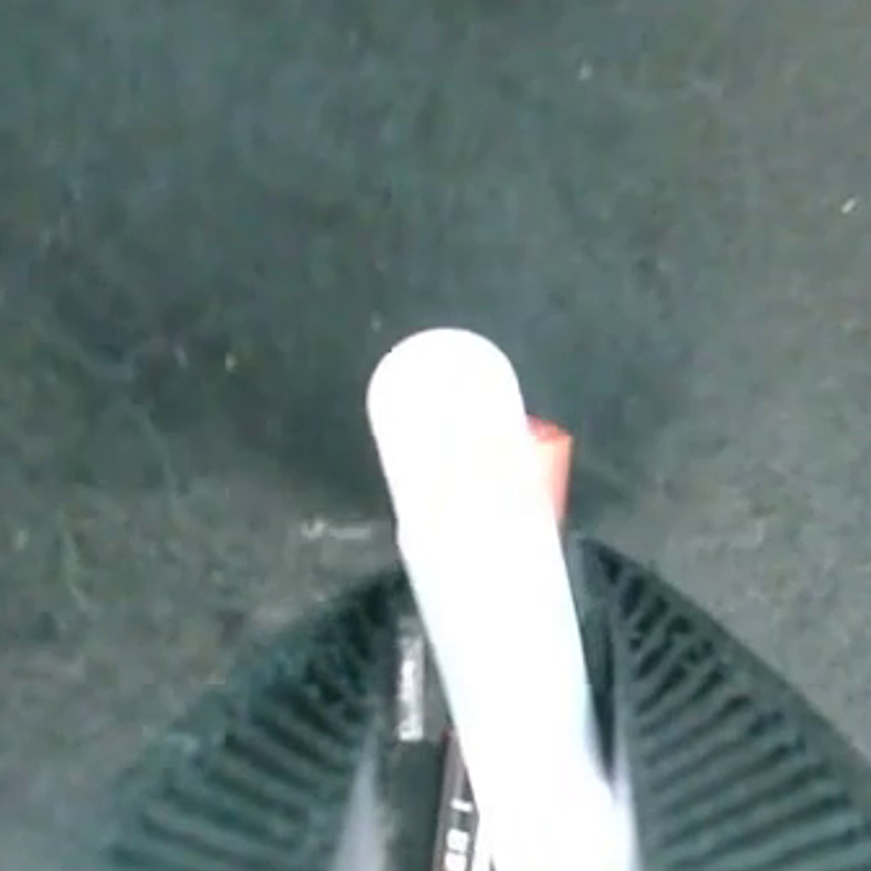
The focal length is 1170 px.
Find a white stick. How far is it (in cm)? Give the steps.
Position in the image: (480, 537)
Edges: (445, 695), (580, 659)
Apparent span = √((580 − 445)² + (695 − 659)²) = 140 px
True span ≈ 1.5 cm
Distance from the camera = focal length × true span / apparent span = 1170 × 1.5 / 140 = 12.5 cm
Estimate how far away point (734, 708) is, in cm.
10.4
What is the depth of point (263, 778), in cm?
9.4
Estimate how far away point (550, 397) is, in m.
0.15
